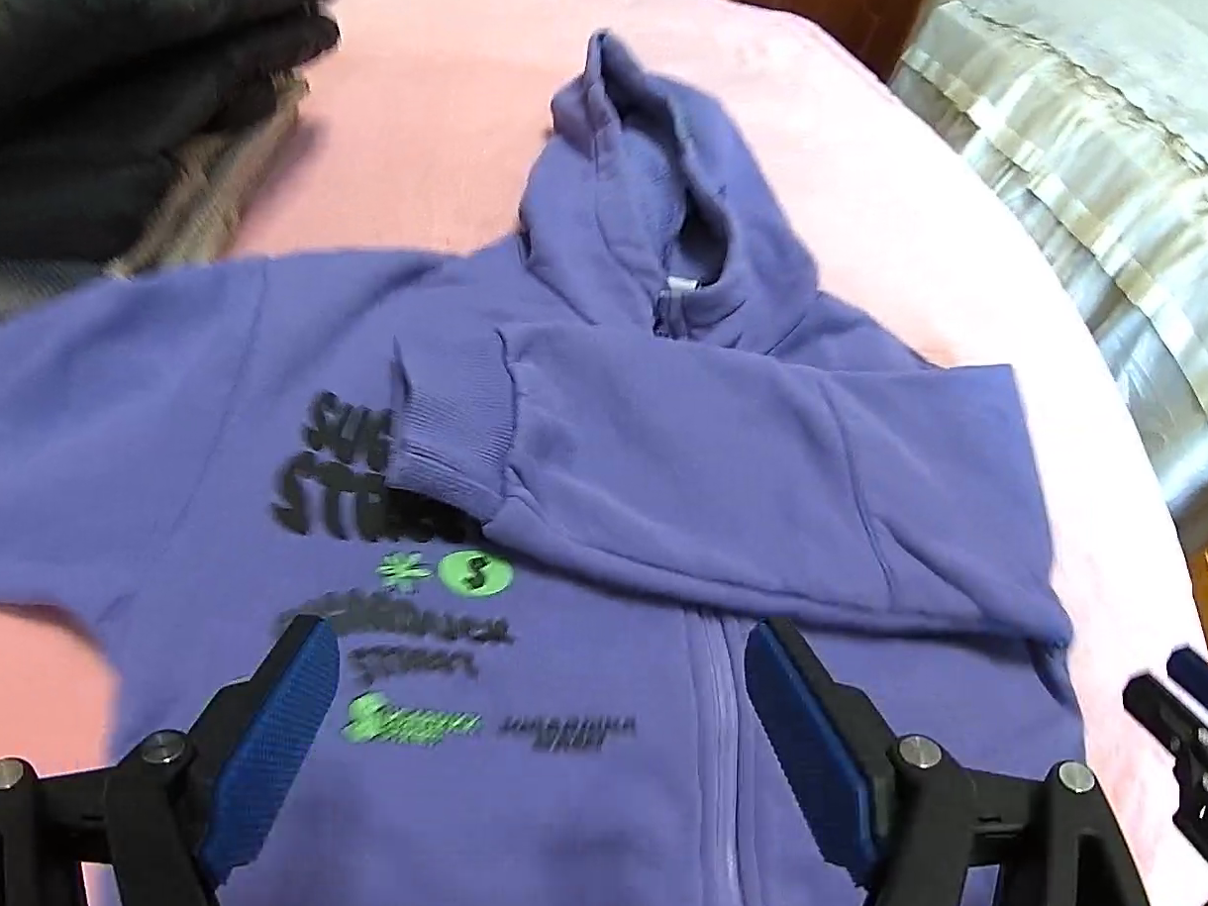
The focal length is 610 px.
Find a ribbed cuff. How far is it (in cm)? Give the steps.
Pixel: (452, 380)
Edge pixels: (394, 420), (513, 427)
Size in pixels = sqrt((513 - 394)^2 + (427 - 420)^2) = 119 px
Real size ≈ 5.2 cm
Distance from the camera = focal length * real size / size in pixels = 610 * 5.2 / 119 = 26.7 cm
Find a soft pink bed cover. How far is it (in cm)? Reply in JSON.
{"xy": [425, 121], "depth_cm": 47.3}
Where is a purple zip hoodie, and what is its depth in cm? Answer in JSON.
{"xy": [540, 469], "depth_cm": 25.7}
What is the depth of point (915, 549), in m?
0.265
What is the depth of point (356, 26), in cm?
61.2
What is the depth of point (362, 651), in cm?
21.0
